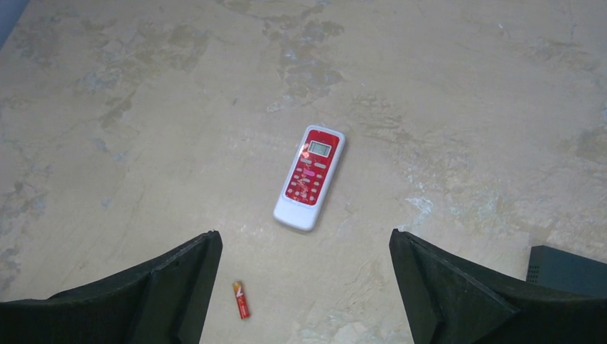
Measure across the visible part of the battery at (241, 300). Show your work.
Physical size ≈ 4.3 cm
Edge pixels: (236, 281), (246, 318)
Size in the image = √((246 − 236)² + (318 − 281)²) = 38 px
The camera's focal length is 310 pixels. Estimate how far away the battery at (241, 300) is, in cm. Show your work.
Distance = focal length × physical size ÷ size in the image = 310 × 4.3 ÷ 38 = 35.1 cm
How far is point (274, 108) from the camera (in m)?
0.442
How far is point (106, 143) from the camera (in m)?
0.466
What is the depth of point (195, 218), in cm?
41.3
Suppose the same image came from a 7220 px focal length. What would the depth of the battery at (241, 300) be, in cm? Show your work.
Distance = focal length × physical size ÷ size in the image = 7220 × 4.3 ÷ 38 = 817.0 cm
